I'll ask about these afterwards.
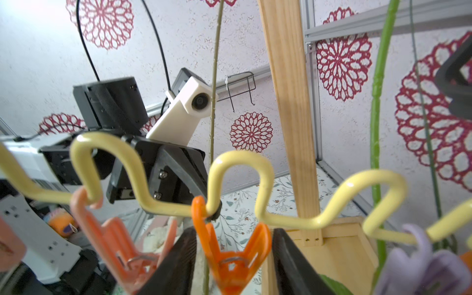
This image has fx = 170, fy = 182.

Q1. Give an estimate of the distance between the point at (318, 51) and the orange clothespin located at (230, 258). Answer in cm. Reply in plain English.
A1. The point at (318, 51) and the orange clothespin located at (230, 258) sit about 59.0cm from each other.

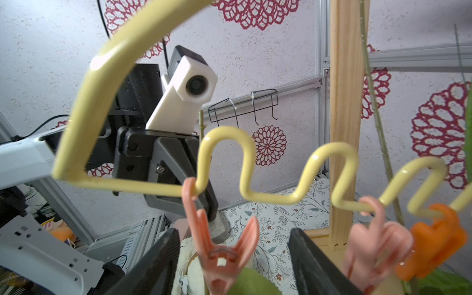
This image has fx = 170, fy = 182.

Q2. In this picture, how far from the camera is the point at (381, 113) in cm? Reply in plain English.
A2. Relative to the camera, the point at (381, 113) sits at a depth of 44.9cm.

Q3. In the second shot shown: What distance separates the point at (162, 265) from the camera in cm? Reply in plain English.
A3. The point at (162, 265) lies at roughly 7.6cm from the camera.

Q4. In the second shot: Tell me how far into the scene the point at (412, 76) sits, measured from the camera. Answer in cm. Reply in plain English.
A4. The camera is separated from the point at (412, 76) by 36.2cm.

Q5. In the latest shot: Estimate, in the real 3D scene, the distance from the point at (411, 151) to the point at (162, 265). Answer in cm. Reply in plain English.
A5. The Euclidean distance from the point at (411, 151) to the point at (162, 265) measures 57.3cm.

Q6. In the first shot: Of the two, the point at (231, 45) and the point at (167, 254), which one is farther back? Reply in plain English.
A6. Of the two, the point at (231, 45) and the point at (167, 254), the farther is the point at (231, 45).

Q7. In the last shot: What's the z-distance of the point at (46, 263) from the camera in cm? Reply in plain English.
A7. The photo places the point at (46, 263) at a depth of 29.6cm.

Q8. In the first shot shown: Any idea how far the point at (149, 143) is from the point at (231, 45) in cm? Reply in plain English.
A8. The point at (149, 143) and the point at (231, 45) sit about 46.3cm from each other.

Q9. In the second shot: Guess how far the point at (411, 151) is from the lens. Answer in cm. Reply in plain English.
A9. Measured from the camera, the point at (411, 151) is 40.3cm away.

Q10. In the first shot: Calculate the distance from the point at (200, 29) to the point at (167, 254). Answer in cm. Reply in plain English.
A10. Taking depth into account, the point at (200, 29) and the point at (167, 254) are 55.6cm apart.

